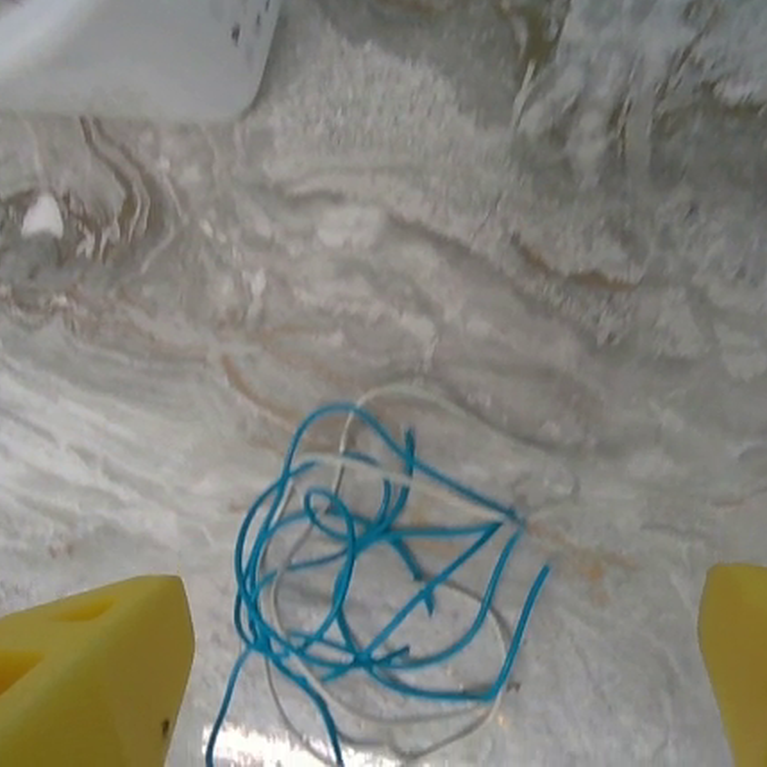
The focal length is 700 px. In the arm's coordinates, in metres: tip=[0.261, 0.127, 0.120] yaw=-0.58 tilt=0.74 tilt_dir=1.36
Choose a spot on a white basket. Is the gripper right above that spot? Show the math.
White basket: at (138, 11)
Going straight down, the gripper lands at: (564, 553)
Offset right in the picture ≈ -0.080 m
Offset up in the picture ≈ 0.128 m
Picture right, in the arm's axes = (cos(yaw), sin(yaw)) = (cos(-0.58), sin(-0.58)) = (0.836, -0.548)
Picture up, in the arm's axes = (-sin(yaw), cos(yaw)) = (0.548, 0.836)
Move = offset right · picture right + offset up · picture up = -0.080 · (0.836, -0.548) + 0.128 · (0.548, 0.836) = (0.003, 0.151) m
Target = tip + move = (0.261, 0.127) + (0.003, 0.151) = (0.264, 0.278) m
Length of the move = √(0.003² + 0.151²) = 0.151 m
Lined up (within 0.02 m)? 0.151 ≥ 0.02, so no
